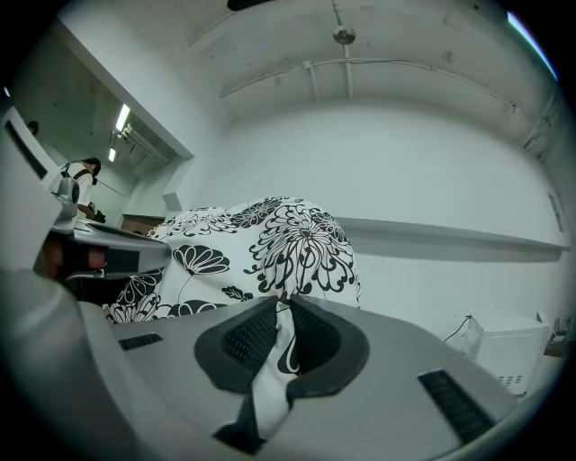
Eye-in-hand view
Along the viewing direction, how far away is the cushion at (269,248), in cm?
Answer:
13.6 centimeters.
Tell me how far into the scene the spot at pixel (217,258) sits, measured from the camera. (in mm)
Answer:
131 millimeters.
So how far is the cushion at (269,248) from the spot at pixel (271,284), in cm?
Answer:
3.5 centimeters.
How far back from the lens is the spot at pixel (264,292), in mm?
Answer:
117 millimeters.
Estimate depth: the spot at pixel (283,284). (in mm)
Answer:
112 millimeters.
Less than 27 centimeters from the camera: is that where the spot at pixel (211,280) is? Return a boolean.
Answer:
True
